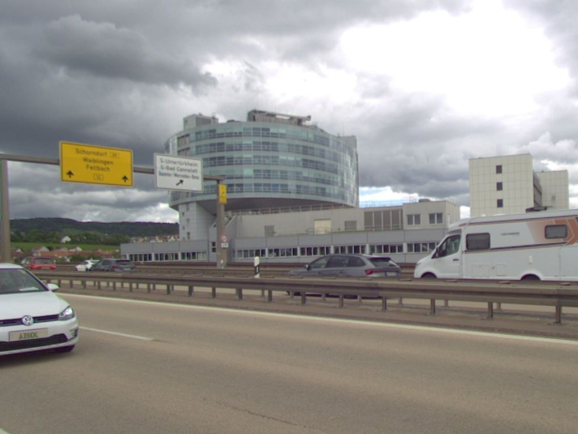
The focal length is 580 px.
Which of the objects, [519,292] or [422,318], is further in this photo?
[422,318]

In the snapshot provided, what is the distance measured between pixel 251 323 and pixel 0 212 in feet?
91.0

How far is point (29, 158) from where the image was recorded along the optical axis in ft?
118

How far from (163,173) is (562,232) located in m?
30.1

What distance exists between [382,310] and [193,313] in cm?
475

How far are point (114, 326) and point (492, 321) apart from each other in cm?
756

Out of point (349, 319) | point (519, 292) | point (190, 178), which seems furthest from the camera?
point (190, 178)

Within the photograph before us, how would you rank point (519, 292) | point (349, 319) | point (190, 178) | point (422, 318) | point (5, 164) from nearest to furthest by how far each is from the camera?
point (519, 292)
point (422, 318)
point (349, 319)
point (5, 164)
point (190, 178)

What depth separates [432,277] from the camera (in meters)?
13.6

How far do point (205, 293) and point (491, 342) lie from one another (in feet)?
42.5

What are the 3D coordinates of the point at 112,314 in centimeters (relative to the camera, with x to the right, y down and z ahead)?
(-437, 238, 1477)

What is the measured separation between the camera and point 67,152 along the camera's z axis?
37182 mm

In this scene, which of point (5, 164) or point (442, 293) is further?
point (5, 164)

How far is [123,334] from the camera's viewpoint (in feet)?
35.9

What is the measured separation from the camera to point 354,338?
30.3ft

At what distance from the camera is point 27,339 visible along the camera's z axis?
10381 mm

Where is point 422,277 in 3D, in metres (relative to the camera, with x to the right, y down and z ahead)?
(3.28, 1.43, 13.76)

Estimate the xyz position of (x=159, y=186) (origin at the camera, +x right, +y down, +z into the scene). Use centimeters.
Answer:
(-880, -201, 4105)

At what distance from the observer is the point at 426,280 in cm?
1318

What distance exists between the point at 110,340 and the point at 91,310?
6322 millimetres

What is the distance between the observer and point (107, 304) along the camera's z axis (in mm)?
17724

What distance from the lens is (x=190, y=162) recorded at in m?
42.8

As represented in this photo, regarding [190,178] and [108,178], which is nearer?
[108,178]
